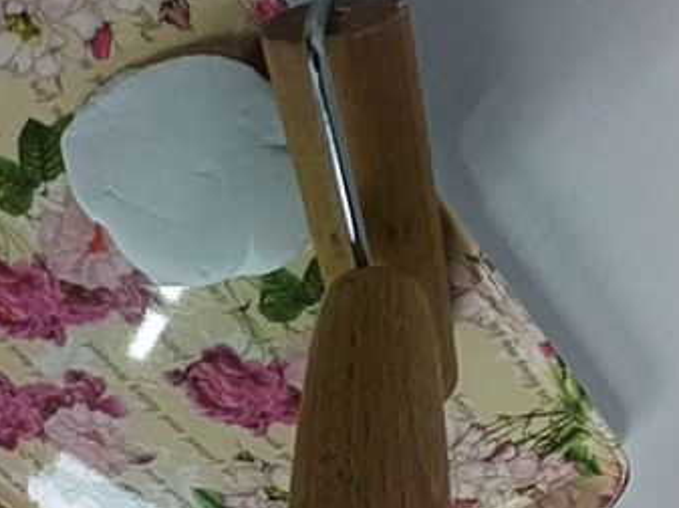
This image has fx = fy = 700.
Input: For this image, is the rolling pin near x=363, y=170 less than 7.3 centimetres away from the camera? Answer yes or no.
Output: No.
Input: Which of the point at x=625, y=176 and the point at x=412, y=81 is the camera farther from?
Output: The point at x=625, y=176, it's more distant.
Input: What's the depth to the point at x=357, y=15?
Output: The camera is 13.2 centimetres from the point at x=357, y=15.
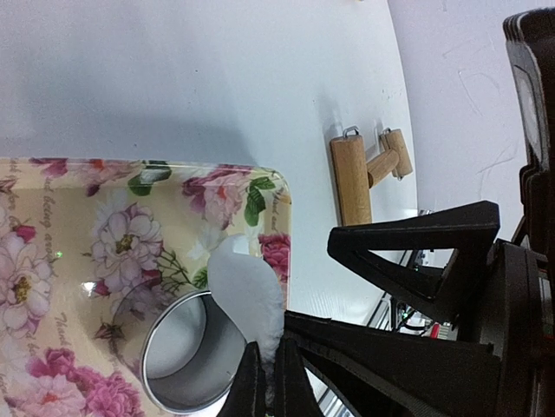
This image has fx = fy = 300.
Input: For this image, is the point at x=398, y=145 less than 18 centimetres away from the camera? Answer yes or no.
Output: No.
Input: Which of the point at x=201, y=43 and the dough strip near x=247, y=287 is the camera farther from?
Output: The point at x=201, y=43, it's more distant.
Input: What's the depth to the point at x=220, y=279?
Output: The camera is 11.3 centimetres from the point at x=220, y=279.
